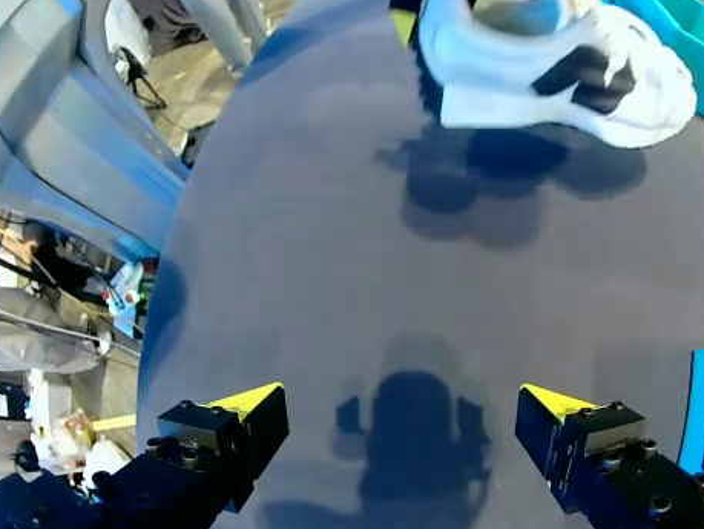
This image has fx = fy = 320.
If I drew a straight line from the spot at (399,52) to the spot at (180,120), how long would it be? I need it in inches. Looks like 69.8 in.
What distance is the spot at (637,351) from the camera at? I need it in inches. 8.5 in, roughly.
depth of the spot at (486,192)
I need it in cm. Estimated at 29.8 cm.
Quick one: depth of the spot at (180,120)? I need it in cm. The spot at (180,120) sits about 163.0 cm away.
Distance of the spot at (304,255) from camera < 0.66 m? Yes
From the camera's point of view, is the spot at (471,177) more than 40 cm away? No
